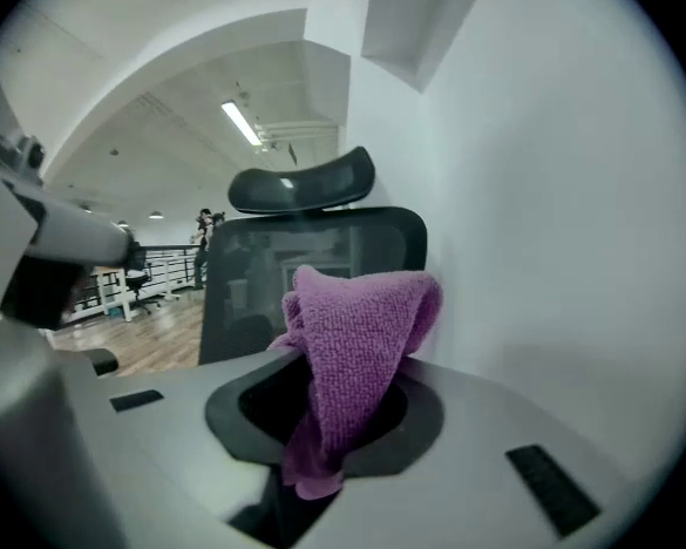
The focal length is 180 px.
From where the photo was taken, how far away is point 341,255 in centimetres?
37.4

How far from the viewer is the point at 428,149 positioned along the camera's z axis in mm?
377

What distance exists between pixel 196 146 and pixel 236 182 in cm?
428.3

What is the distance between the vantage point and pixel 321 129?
2328 millimetres

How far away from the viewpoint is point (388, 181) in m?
0.40

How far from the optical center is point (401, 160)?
0.39 metres

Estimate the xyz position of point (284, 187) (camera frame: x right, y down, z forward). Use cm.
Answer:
(-14.5, -21.8, 39.4)

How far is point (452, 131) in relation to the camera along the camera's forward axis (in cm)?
28.1

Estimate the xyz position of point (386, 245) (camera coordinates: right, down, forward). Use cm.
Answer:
(8.9, -5.8, 35.5)

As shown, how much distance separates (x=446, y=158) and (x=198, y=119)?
4.01 m

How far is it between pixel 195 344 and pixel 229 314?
162.9 centimetres

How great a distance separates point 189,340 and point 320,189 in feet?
6.56

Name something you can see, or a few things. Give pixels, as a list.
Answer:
- cloth (352, 343)

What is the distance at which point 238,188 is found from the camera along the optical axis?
38.6 centimetres

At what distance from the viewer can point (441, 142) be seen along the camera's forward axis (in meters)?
0.32
